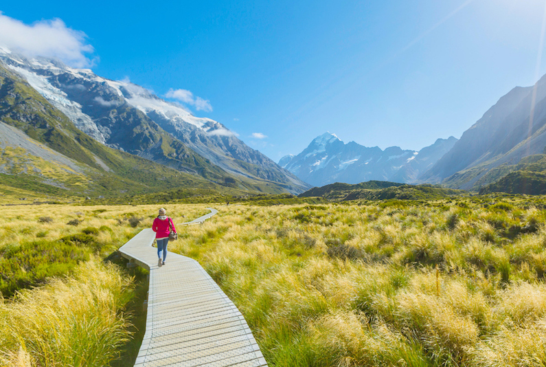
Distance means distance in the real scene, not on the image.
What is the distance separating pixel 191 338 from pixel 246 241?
7.98 meters

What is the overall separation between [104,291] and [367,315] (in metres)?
6.30

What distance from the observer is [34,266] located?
6.81 metres

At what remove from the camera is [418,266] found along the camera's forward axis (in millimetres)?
6565

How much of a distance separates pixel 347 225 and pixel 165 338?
1089 cm

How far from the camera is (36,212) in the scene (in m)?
30.8

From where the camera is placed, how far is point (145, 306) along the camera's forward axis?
19.6 feet

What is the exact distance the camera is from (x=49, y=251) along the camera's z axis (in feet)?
25.6

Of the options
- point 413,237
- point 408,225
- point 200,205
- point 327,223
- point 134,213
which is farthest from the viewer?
point 200,205

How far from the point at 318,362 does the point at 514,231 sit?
390 inches

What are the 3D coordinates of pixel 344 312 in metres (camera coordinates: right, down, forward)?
(1.40, 2.55, 4.14)

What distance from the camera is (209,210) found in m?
35.7

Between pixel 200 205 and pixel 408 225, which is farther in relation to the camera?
pixel 200 205

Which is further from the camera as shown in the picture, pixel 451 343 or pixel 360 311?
pixel 360 311

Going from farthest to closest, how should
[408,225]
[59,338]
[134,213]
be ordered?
1. [134,213]
2. [408,225]
3. [59,338]

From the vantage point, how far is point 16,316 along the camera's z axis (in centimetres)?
409

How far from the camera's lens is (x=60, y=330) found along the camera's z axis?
3.55m

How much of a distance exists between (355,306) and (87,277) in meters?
7.48

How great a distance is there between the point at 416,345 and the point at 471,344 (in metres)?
0.71

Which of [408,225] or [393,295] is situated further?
[408,225]

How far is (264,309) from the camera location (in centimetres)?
490

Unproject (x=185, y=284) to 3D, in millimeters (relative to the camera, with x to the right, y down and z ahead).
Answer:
(-2678, 3121, 6444)

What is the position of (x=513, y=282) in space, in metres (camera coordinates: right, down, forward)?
(4.89, 2.03, 4.30)
